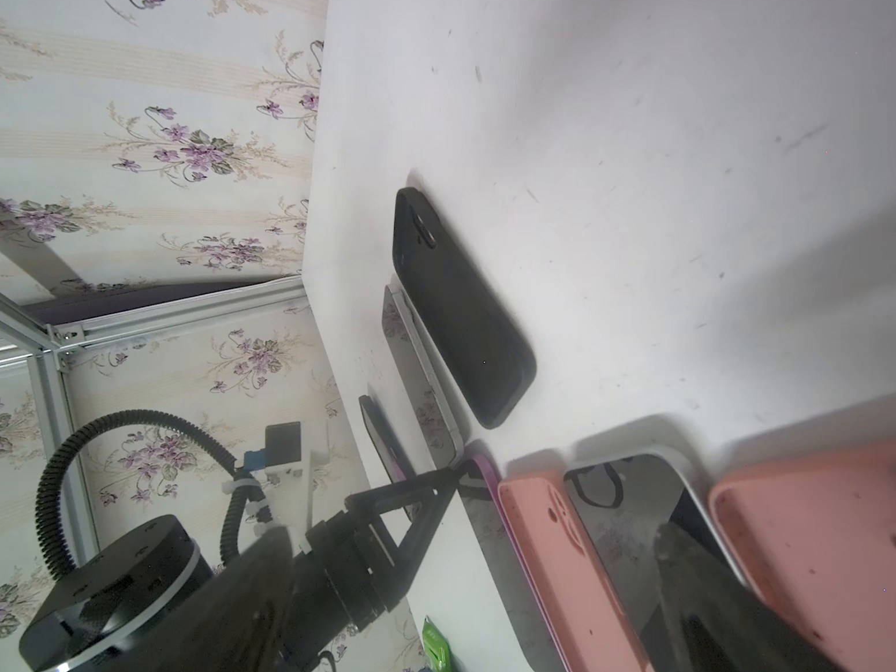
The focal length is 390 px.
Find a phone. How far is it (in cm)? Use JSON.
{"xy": [482, 347], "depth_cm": 23.5}
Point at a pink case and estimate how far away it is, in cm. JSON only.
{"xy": [810, 518], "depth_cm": 11.1}
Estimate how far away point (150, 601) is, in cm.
20.8
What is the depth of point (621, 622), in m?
0.19
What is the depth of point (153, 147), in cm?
43.4
